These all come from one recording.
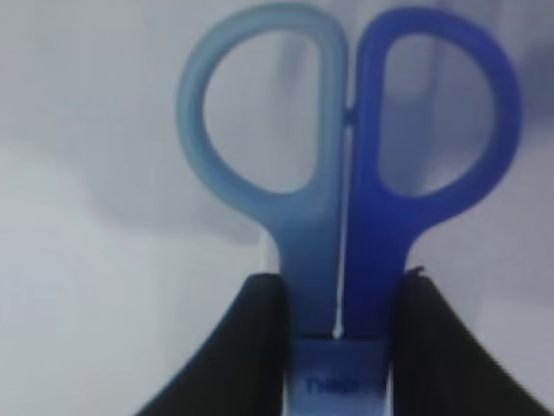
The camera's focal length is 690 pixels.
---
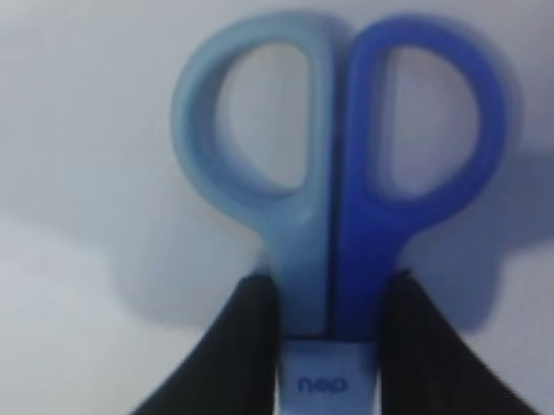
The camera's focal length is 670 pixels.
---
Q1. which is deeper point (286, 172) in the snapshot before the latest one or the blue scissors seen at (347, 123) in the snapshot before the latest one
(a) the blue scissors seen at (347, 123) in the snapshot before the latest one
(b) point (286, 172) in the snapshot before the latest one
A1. b

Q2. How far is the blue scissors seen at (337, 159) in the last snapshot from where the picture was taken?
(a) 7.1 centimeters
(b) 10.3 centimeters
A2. b

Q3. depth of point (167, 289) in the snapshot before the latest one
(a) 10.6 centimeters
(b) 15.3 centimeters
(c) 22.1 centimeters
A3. b

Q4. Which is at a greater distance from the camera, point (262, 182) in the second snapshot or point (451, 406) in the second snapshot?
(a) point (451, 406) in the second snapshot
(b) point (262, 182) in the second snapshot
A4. b

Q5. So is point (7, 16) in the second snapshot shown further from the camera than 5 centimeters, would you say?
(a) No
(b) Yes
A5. b

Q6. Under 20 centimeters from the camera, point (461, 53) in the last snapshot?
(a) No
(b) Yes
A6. b

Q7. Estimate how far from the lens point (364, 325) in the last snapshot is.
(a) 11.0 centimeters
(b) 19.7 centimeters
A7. a

